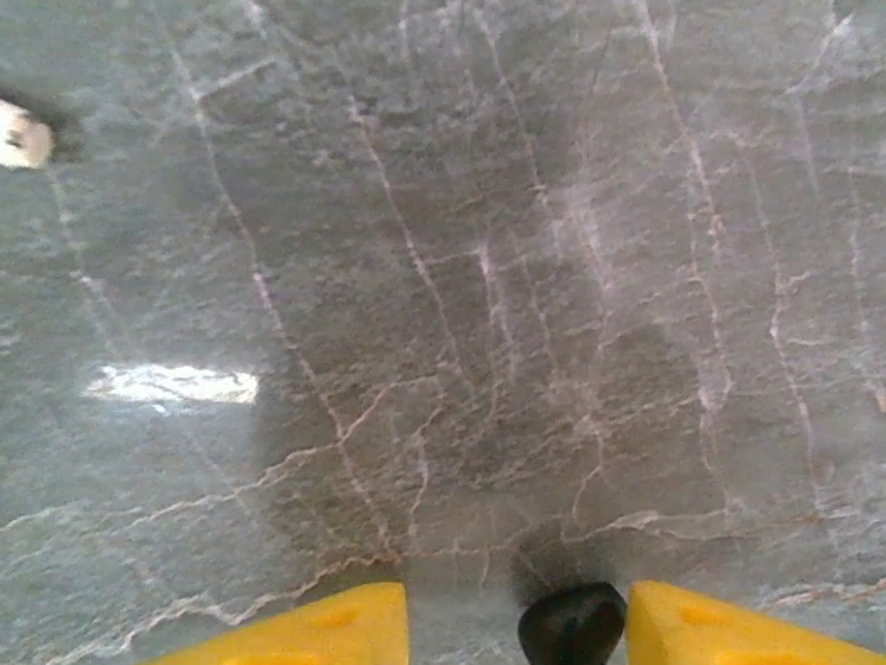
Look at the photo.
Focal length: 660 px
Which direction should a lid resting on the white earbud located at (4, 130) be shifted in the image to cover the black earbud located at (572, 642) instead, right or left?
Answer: right
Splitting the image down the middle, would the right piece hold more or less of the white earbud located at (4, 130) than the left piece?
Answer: less
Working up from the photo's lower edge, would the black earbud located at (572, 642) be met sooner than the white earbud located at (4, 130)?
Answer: yes
